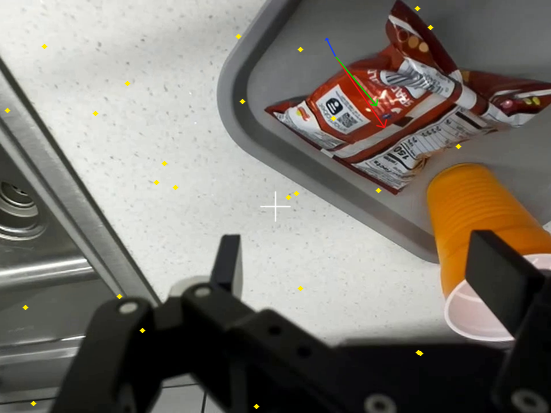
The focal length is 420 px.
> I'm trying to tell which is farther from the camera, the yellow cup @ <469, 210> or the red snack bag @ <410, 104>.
The yellow cup.
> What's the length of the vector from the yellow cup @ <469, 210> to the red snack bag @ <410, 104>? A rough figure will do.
10 cm.
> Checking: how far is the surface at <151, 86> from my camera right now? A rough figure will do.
32 cm.
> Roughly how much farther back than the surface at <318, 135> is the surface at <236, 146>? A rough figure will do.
6 cm.
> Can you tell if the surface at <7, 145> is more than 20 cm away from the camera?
Yes.
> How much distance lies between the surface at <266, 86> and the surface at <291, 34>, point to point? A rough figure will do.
4 cm.
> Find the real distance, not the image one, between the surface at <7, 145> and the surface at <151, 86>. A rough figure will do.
15 cm.
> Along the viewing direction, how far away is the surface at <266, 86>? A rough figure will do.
31 cm.
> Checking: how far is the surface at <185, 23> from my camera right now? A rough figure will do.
29 cm.
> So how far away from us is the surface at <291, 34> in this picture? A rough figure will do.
29 cm.
